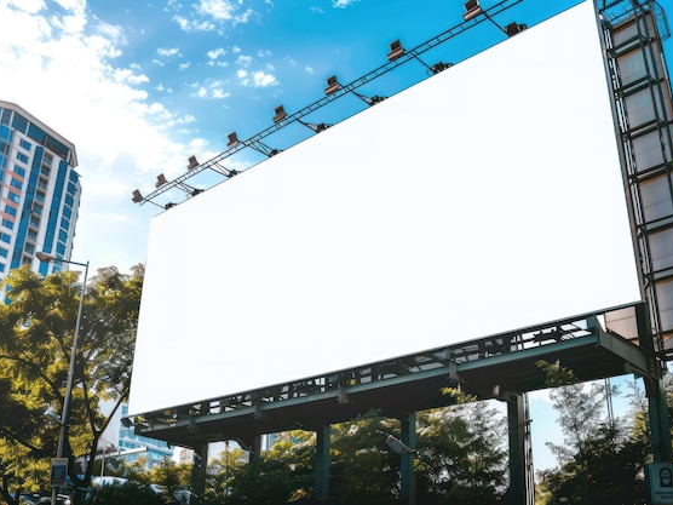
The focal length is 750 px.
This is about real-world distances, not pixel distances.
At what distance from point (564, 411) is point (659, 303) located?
3.88 metres

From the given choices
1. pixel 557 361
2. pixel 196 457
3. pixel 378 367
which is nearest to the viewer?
pixel 557 361

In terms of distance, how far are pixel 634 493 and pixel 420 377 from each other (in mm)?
6644

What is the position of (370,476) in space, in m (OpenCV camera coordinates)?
(1.15, 7.42, 24.87)

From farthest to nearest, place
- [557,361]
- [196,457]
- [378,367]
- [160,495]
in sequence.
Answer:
[196,457]
[160,495]
[378,367]
[557,361]

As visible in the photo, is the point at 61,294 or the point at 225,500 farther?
the point at 61,294

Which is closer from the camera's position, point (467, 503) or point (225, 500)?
point (467, 503)

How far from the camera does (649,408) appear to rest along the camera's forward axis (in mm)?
19906

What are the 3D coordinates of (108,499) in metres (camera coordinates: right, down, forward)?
(-8.54, 9.25, 28.33)

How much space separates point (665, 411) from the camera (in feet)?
64.9

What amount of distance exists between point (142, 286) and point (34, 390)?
7.01 m

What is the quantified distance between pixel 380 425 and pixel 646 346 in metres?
8.91

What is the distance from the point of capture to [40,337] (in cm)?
3602

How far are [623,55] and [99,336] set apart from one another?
27.2 metres

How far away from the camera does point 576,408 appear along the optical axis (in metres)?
20.6

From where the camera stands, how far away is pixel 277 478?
87.5ft

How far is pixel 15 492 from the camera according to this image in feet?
132

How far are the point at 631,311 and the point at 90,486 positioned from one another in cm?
2420

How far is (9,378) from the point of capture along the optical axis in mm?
36086

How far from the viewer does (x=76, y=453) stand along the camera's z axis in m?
38.9

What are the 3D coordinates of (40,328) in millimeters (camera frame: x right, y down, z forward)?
(-14069, 3627, 36023)

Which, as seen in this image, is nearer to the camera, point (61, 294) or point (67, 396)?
point (67, 396)

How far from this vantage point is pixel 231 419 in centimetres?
2966
